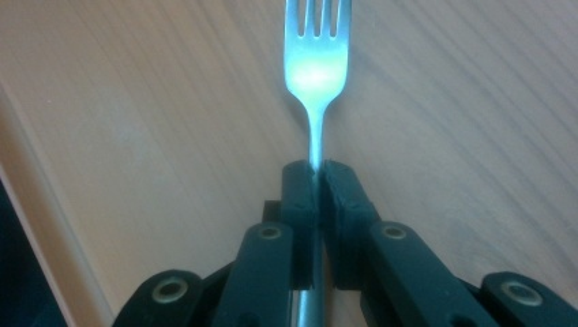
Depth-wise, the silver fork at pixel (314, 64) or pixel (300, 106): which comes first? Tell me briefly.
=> the silver fork at pixel (314, 64)
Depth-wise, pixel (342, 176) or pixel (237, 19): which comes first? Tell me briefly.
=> pixel (342, 176)
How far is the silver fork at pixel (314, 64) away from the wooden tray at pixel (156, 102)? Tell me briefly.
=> Roughly 0.080 m.
